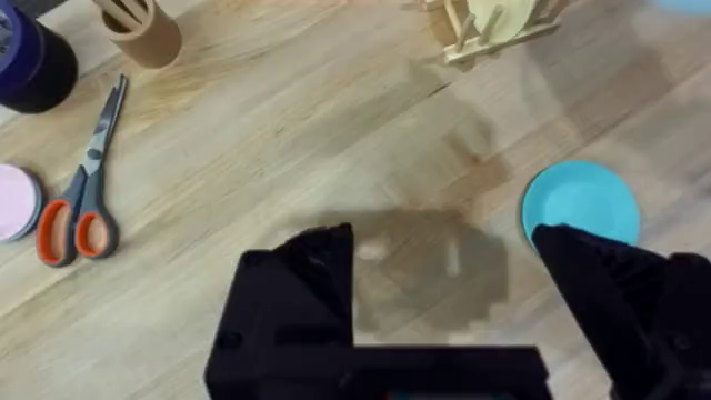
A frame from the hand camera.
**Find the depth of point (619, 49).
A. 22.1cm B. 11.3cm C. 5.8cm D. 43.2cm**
D

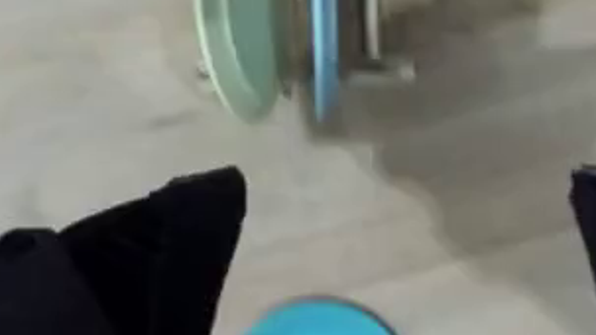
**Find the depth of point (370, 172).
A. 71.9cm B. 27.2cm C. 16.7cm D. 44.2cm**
D

